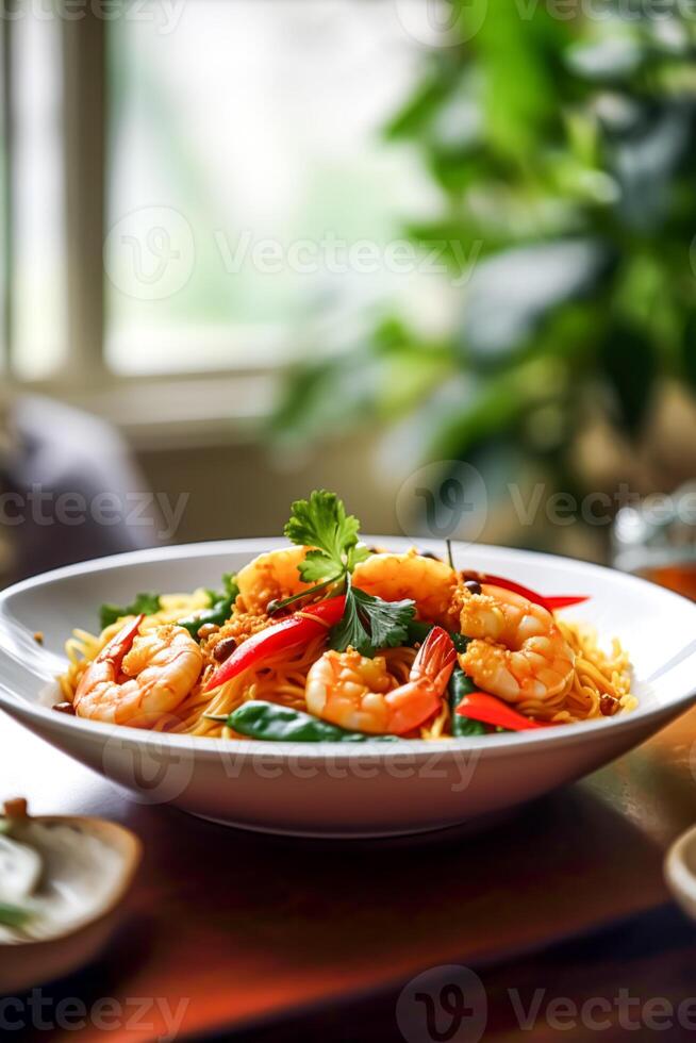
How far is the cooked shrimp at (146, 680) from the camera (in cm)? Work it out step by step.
Opposite edges: (183, 628), (103, 722)
Physical size ≈ 4.8 cm
Apparent size = √((183 − 103)² + (722 − 628)²) = 123 px
Focal length ≈ 2020 px
Distance = focal length × physical size / apparent size = 2020 × 4.8 / 123 = 78.8 cm
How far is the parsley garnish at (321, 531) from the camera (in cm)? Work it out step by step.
Opposite edges: (312, 492), (342, 578)
Physical size ≈ 3.8 cm
Apparent size = √((342 − 312)² + (578 − 492)²) = 91 px
Distance = focal length × physical size / apparent size = 2020 × 3.8 / 91 = 84.4 cm
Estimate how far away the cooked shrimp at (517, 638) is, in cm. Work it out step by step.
Opposite edges: (515, 593), (515, 705)
Physical size ≈ 4.4 cm
Apparent size = 705 − 593 = 112 px
Distance = focal length × physical size / apparent size = 2020 × 4.4 / 112 = 79.4 cm
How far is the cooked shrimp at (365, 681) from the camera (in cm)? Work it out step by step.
Opposite edges: (305, 700), (454, 667)
Physical size ≈ 5.7 cm
Apparent size = √((454 − 305)² + (700 − 667)²) = 153 px
Distance = focal length × physical size / apparent size = 2020 × 5.7 / 153 = 75.3 cm
